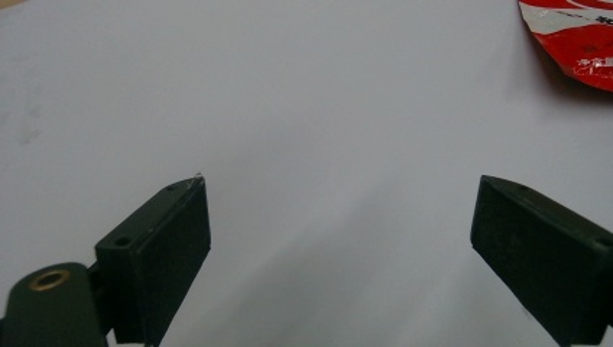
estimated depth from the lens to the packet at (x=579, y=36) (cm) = 20
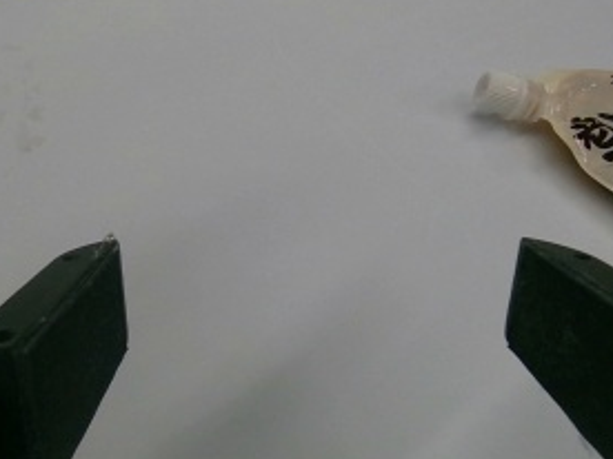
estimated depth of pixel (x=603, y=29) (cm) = 30
